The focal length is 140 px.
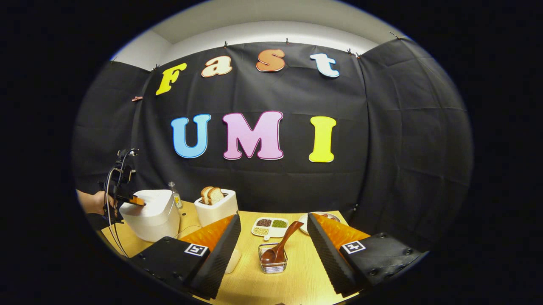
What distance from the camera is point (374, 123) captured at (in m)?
0.71

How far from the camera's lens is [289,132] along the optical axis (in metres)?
0.76

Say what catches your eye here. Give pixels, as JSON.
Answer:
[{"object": "wooden table", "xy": [297, 279]}, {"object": "wire chopstick holder", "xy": [272, 260]}]

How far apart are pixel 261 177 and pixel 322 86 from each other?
2.514 ft

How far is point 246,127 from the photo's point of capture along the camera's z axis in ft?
2.50

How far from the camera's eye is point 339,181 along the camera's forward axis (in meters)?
0.79

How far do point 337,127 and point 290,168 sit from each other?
41.0 cm

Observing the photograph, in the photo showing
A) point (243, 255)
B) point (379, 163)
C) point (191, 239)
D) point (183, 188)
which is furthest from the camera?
point (183, 188)

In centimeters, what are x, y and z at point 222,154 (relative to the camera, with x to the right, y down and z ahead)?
(-30.0, -1.1, 77.8)

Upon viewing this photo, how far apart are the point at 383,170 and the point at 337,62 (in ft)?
3.11

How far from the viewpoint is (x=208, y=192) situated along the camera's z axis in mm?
515

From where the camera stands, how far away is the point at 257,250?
0.38 metres

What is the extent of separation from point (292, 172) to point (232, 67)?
88.7 centimetres

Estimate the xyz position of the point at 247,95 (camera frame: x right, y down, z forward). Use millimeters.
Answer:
(-154, -418, 742)

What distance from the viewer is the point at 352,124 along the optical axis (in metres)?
0.76

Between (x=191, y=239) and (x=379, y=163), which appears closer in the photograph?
(x=191, y=239)

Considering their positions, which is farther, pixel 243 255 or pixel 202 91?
pixel 202 91

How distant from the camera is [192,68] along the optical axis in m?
0.68
